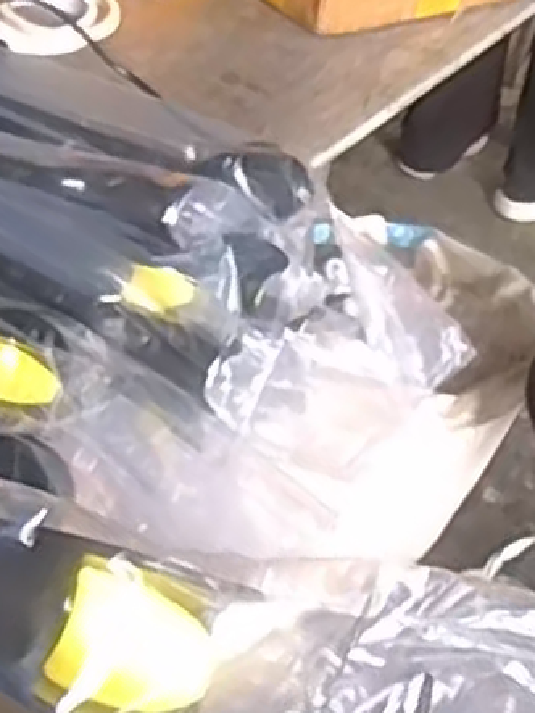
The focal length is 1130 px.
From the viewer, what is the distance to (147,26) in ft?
2.929

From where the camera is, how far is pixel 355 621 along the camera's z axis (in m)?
0.212

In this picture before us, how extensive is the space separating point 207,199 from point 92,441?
0.157 metres

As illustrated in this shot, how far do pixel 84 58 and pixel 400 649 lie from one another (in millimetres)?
663

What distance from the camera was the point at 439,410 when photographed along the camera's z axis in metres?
1.188

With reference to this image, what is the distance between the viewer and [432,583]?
8.38 inches

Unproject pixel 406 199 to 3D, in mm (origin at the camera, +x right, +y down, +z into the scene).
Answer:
(265, -304, 2170)

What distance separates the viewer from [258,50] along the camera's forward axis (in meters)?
0.867

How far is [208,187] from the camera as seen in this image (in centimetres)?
56.8

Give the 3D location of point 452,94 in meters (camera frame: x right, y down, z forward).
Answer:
(0.344, -0.492, 2.105)

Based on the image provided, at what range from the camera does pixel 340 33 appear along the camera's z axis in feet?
2.947

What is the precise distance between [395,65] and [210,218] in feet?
1.146

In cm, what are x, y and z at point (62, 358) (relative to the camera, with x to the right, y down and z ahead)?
(-8.9, 0.0, 49.0)

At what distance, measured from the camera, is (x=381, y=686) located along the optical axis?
21.8 cm

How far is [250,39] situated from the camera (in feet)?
2.902
